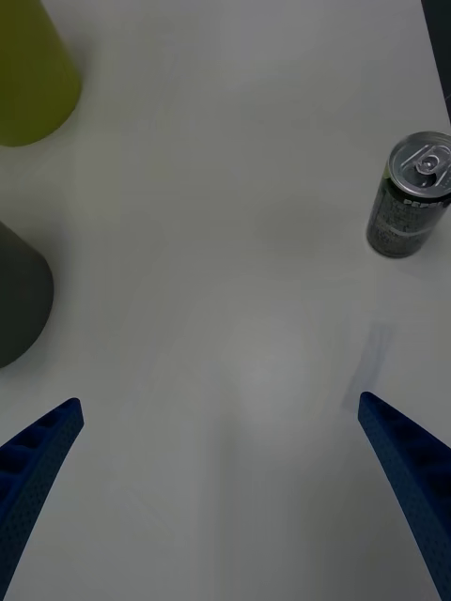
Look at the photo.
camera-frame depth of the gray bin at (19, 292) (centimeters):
35
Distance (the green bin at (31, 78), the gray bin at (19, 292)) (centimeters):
26
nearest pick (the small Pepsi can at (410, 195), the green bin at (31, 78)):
small Pepsi can
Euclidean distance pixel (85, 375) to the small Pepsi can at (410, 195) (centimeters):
32
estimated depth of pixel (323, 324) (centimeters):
33
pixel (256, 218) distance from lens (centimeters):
38
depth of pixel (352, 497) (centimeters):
28
